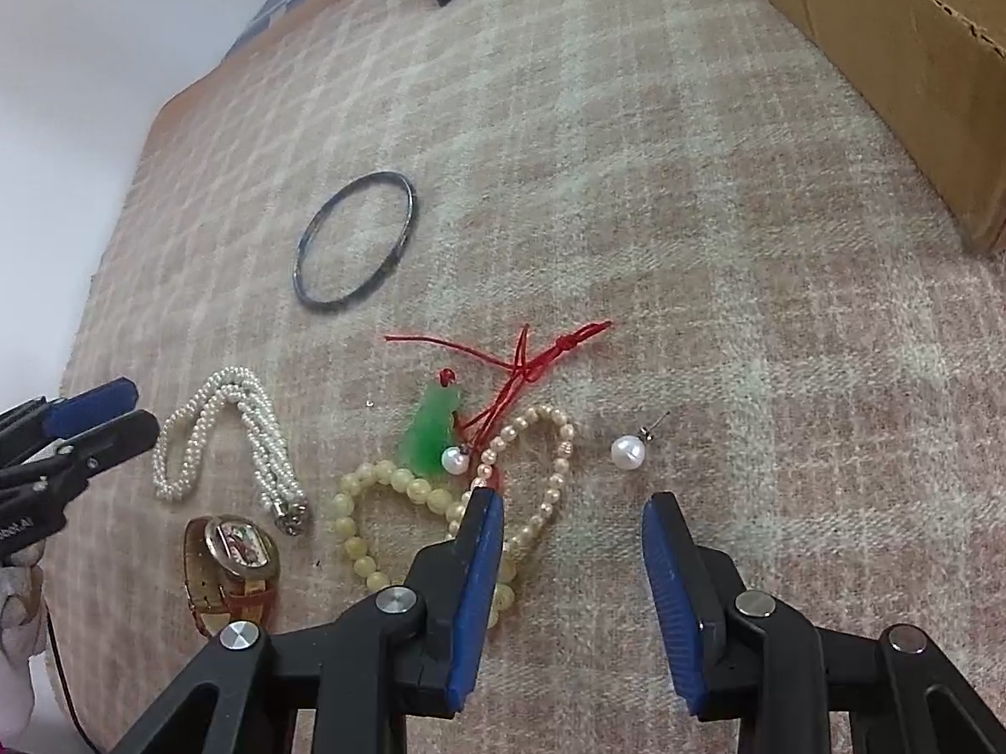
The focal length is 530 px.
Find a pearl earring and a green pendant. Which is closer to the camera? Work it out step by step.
Pearl earring: pixel (627, 450), depth: about 13.1 cm
Green pendant: pixel (428, 435), depth: about 15.9 cm
Comparison: 13.1 < 15.9
Closer to the camera: pearl earring
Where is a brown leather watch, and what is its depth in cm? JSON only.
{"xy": [229, 554], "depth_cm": 15.9}
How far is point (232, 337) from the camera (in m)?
0.230
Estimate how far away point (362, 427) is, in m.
0.173
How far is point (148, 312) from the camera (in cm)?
29.6
